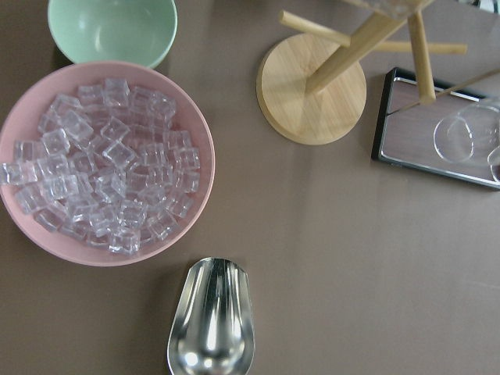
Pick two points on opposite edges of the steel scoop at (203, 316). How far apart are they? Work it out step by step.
True size ≈ 9.0 cm
Endpoints: (175, 316), (251, 316)
Apparent size = 251 - 175 = 76 px
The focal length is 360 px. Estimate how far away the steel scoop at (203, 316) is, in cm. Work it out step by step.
Depth = focal length × true size / apparent size = 360 × 9.0 / 76 = 42.6 cm
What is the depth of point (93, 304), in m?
0.423
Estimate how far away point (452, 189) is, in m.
0.515
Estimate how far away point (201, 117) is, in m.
0.360
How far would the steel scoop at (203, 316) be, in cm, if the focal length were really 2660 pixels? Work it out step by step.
Depth = focal length × true size / apparent size = 2660 × 9.0 / 76 = 315.0 cm
